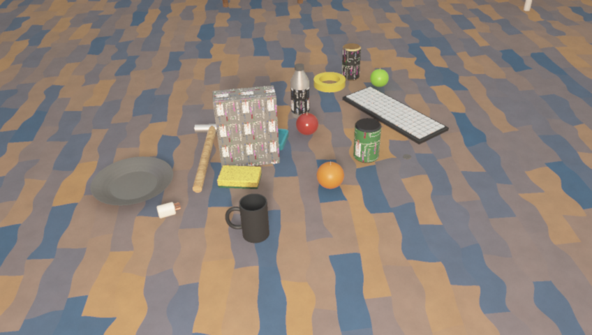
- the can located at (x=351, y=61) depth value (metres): 1.8
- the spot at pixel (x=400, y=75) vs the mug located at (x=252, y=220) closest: mug located at (x=252, y=220)
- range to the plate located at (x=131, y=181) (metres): 1.4
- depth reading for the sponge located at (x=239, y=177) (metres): 1.4
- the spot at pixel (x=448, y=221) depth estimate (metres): 1.3
